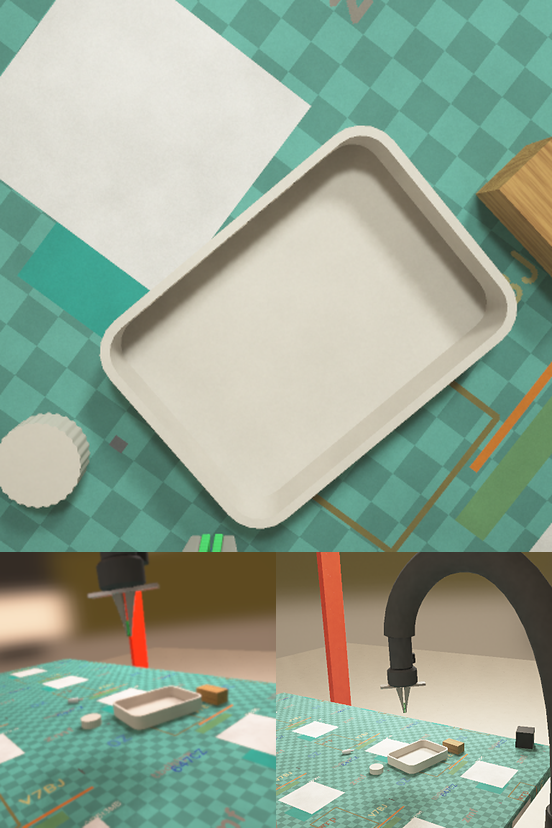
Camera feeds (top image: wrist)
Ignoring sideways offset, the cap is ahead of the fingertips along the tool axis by 13 centimetres.
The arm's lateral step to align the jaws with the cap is 8 centimetres to the left.
